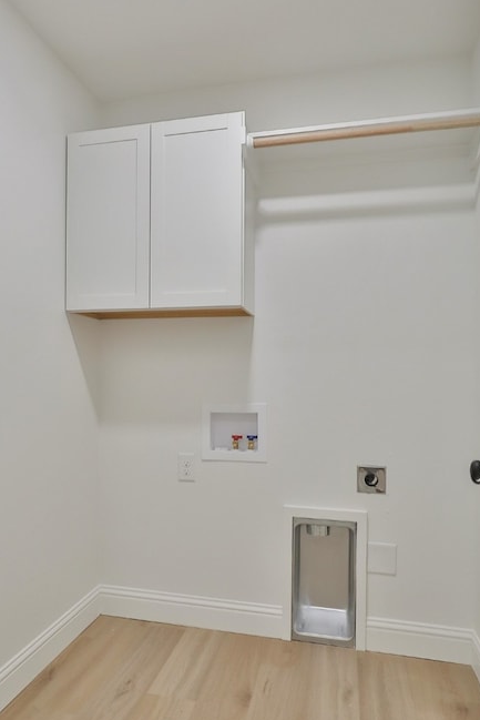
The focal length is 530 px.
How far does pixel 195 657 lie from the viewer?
6.74 feet

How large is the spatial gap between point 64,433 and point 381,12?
1.97 metres

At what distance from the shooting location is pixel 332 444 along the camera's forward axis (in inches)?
90.3

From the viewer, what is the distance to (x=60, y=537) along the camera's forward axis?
2.10m

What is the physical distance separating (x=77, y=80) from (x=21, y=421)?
152cm

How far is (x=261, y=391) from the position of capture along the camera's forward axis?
236 cm

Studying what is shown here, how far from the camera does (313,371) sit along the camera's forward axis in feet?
7.65

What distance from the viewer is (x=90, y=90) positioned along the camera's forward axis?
2.48m

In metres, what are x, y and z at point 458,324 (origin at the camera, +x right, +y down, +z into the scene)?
(0.87, -0.13, 2.24)

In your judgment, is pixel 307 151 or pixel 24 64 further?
pixel 307 151

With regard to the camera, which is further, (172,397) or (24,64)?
(172,397)

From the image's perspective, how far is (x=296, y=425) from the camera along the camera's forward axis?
2331 mm

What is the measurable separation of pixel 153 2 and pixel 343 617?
2537 mm

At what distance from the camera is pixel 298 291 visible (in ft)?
7.76

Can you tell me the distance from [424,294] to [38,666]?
2.13 meters

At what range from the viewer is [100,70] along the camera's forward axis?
234 centimetres

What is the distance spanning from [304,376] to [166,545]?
1015 mm

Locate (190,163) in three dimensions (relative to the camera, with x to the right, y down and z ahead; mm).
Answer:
(-207, -772, 2191)

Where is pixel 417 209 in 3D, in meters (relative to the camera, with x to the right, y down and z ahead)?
(0.71, -0.60, 2.30)

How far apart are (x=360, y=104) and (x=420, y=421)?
1.33 m
